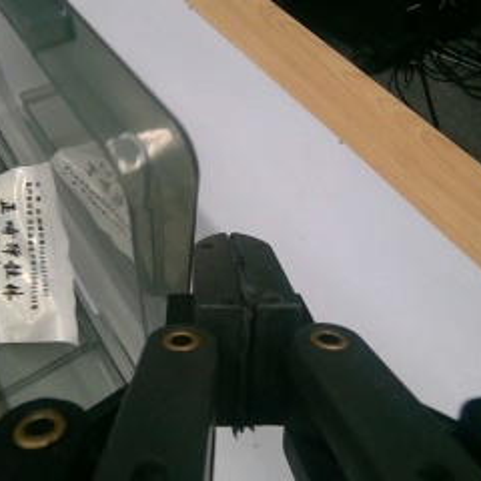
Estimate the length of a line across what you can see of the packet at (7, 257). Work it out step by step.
Actual span: about 7.6 cm
Edge pixels: (4, 174), (10, 340)
Apparent span = sqrt((10 - 4)^2 + (340 - 174)^2) = 166 px
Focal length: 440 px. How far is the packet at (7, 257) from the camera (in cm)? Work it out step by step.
Distance = focal length * actual span / apparent span = 440 * 7.6 / 166 = 20.1 cm
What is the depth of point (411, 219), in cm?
27.2
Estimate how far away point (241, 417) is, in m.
0.080
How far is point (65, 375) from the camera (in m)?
0.208
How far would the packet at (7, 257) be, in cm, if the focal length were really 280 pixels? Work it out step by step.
Distance = focal length * actual span / apparent span = 280 * 7.6 / 166 = 12.8 cm
